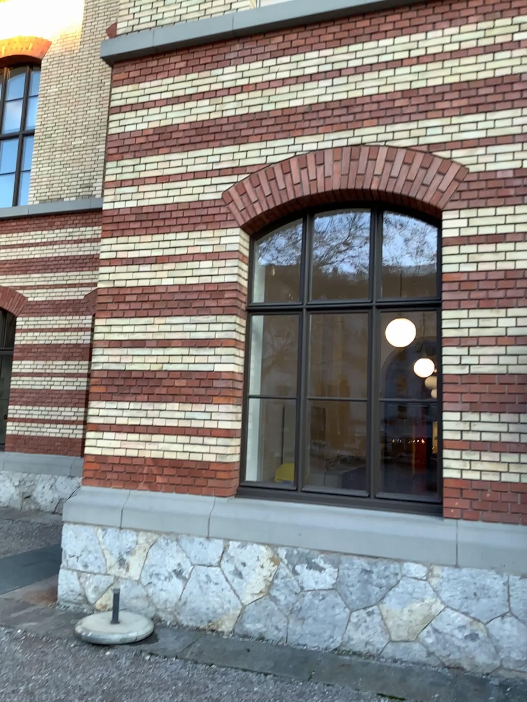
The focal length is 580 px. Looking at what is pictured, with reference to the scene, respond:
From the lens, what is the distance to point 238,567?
459 centimetres

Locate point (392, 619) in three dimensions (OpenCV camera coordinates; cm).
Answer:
(92, 196, 412)

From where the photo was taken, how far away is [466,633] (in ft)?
13.1

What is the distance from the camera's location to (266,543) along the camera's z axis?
4555mm

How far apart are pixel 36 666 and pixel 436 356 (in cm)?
353

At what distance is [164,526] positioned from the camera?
4879 millimetres

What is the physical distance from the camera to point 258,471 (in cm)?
499

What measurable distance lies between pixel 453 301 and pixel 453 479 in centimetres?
135

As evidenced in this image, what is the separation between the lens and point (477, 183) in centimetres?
450

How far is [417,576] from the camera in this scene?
416cm

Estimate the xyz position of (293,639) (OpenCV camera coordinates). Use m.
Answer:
(0.23, 2.18, 4.29)

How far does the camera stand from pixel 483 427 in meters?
4.25

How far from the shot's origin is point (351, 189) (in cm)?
485

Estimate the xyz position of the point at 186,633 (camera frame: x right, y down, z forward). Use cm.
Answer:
(-56, 215, 430)

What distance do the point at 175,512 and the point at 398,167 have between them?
3.39m

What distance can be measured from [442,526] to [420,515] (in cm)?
17

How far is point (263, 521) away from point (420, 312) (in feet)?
6.89

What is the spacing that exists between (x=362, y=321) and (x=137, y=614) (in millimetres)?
2977
